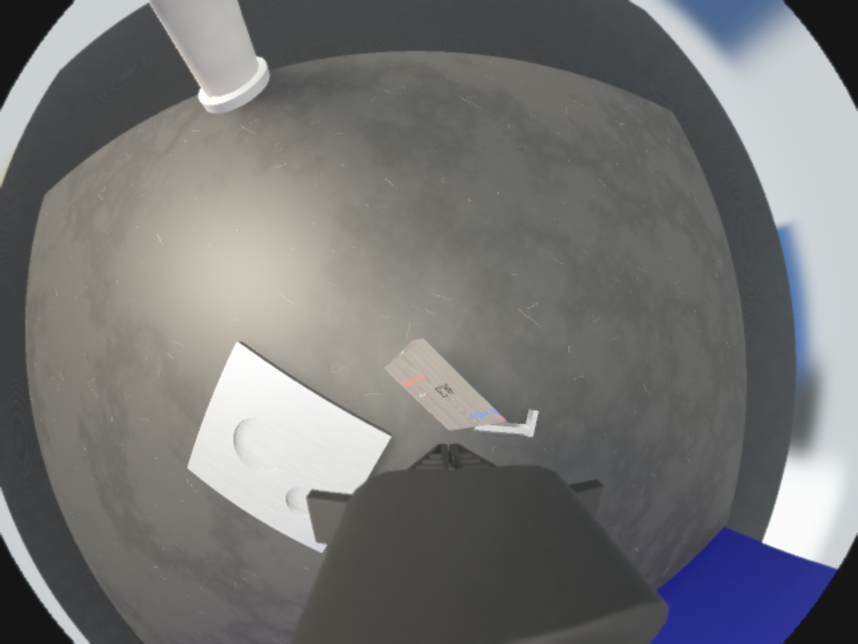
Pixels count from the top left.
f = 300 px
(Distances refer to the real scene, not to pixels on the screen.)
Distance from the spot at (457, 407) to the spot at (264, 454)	6.4 inches
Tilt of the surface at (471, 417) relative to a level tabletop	65°
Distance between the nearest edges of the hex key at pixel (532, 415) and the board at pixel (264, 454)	2.6 inches
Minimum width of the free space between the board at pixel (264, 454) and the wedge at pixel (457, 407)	1.3 inches
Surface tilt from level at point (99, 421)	0°
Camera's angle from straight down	10°
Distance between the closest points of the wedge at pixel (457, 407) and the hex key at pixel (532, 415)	0.3 inches
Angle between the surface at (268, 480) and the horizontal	0°
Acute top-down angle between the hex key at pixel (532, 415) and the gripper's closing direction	10°
